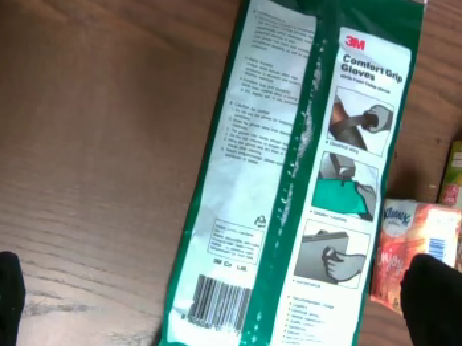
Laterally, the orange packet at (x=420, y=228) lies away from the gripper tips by 134 mm to the right.
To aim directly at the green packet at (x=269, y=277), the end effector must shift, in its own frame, down.
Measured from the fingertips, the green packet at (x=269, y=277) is 204 mm away.
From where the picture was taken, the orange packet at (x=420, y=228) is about 271 mm away.
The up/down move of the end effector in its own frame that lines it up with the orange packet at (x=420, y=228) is 106 mm down.
